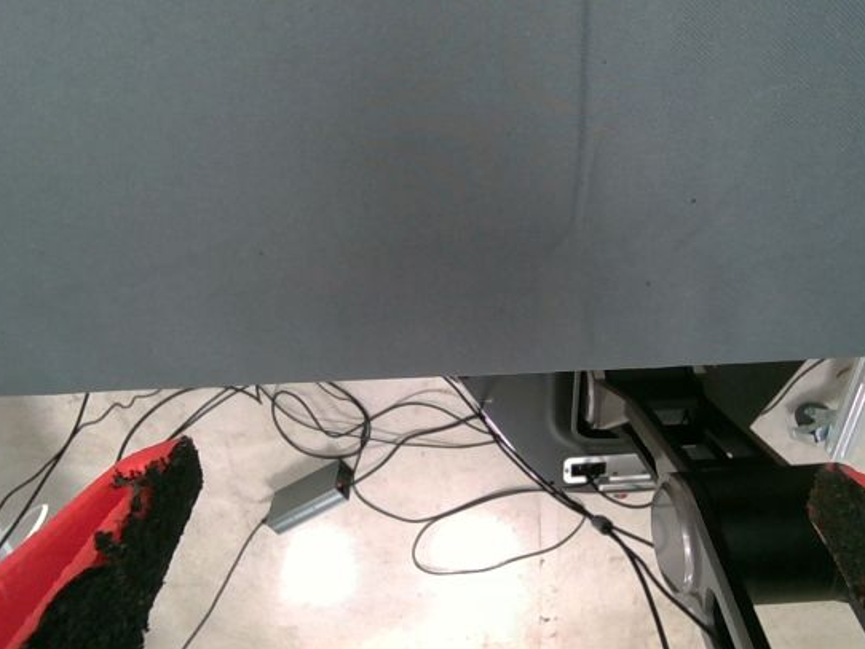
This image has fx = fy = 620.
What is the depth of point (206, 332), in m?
0.260
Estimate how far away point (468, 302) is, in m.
0.257
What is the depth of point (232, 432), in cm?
135.2
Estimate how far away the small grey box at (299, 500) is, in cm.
141.4
